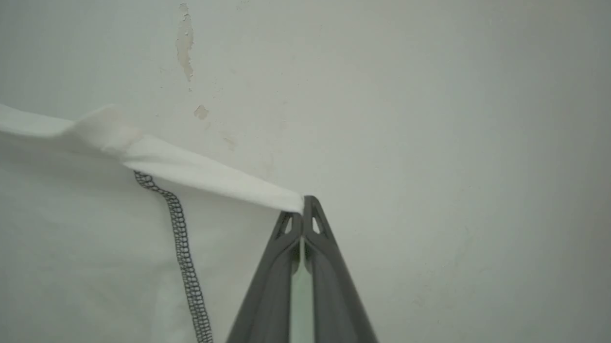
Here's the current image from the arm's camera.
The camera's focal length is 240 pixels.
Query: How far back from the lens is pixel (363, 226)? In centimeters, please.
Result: 21.6 cm.
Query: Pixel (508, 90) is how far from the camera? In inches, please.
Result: 8.8 in.
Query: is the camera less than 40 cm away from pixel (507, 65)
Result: Yes.
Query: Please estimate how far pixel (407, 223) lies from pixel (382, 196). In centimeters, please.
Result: 3.4 cm.
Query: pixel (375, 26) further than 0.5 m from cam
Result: No.
